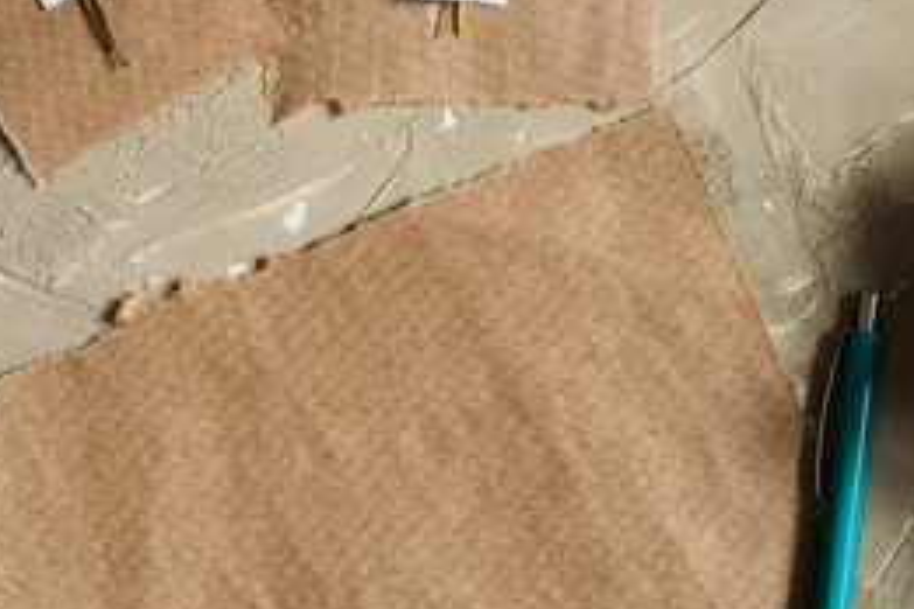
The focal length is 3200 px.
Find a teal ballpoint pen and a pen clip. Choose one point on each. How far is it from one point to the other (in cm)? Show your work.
Teal ballpoint pen: at (835, 568), depth ≈ 78.2 cm
Pen clip: at (824, 421), depth ≈ 79.5 cm
Offset across the image ≈ 3.5 cm
Depth offset = 79.5 - 78.2 = 1.3 cm
Total distance = √(offset across the image² + depth offset²) = √(3.5² + 1.3²) = 3.7 cm
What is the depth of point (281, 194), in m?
0.791
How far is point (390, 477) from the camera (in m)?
0.784
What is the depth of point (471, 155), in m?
0.795
